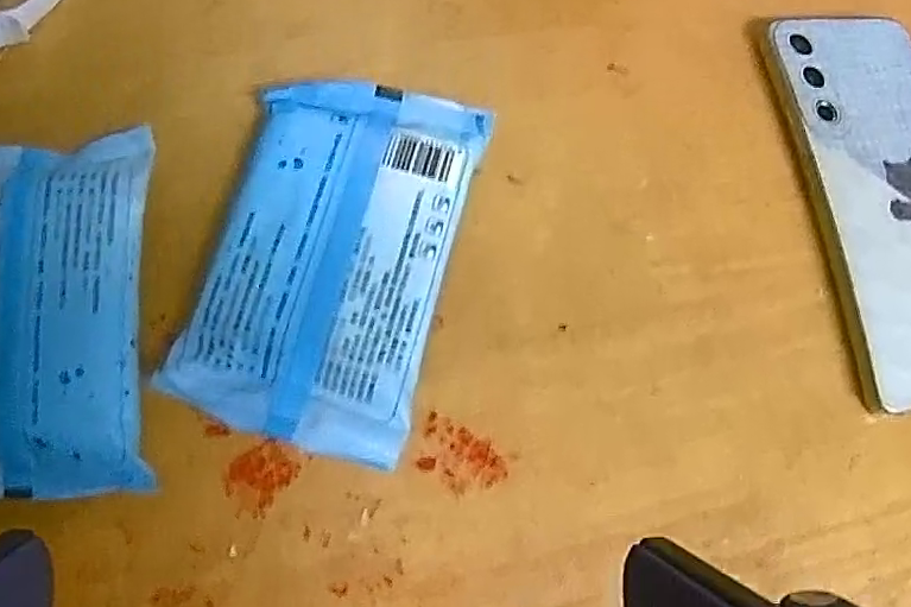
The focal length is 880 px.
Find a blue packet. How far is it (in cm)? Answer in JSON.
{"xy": [304, 340], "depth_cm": 27.2}
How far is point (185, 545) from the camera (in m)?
0.273
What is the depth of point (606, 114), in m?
0.305
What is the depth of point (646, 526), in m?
0.268
